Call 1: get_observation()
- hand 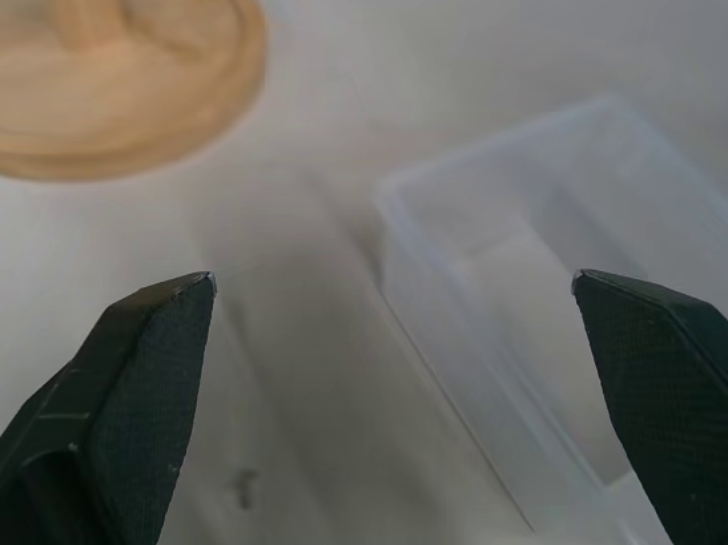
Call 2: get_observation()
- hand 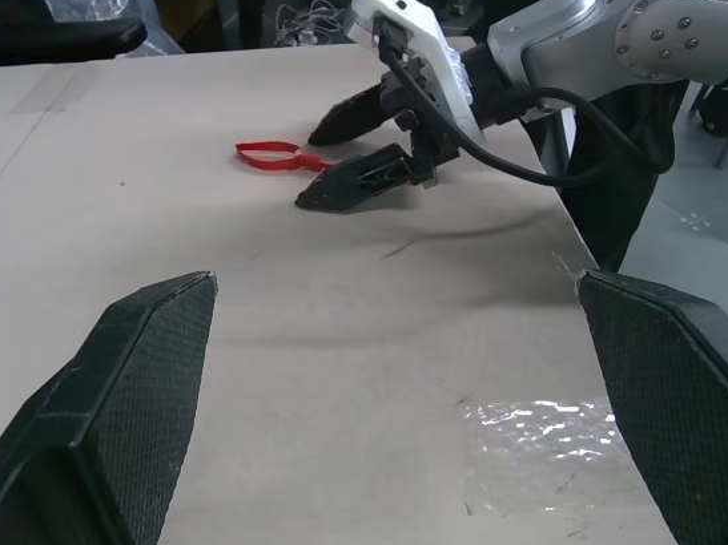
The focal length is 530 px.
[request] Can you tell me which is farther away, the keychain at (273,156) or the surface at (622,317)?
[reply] the keychain at (273,156)
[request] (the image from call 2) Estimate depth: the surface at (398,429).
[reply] 8.6 in
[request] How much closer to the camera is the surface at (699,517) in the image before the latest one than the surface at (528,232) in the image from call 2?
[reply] 9.3 in
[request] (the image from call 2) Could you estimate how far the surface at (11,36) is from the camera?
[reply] 30.9 in
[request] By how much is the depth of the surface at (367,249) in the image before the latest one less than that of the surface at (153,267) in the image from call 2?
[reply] 5.1 in
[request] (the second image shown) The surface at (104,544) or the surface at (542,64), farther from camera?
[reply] the surface at (542,64)
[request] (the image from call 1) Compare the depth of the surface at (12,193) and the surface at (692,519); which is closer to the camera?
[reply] the surface at (692,519)
